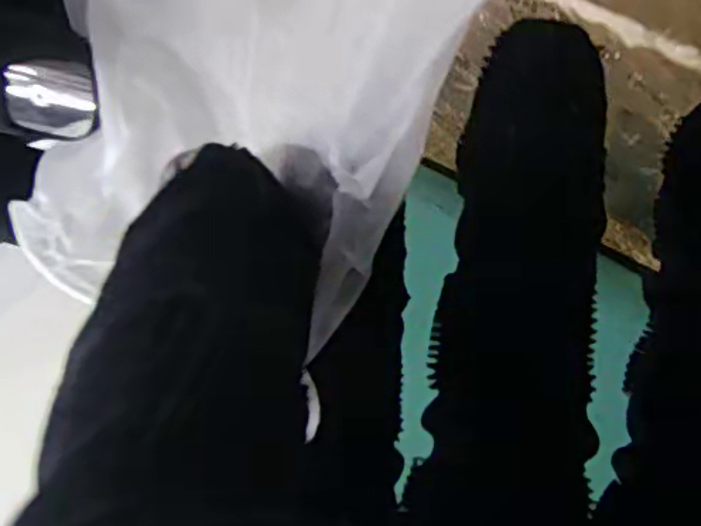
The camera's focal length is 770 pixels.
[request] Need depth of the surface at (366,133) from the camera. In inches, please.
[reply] About 4.2 in.
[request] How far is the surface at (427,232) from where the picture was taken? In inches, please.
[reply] Roughly 10.5 in from the viewpoint.
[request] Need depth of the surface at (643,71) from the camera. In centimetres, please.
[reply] Around 15.1 cm.
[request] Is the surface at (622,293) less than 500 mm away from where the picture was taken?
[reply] Yes
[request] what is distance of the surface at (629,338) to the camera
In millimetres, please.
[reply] Close to 209 mm.
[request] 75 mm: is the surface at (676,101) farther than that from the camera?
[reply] Yes
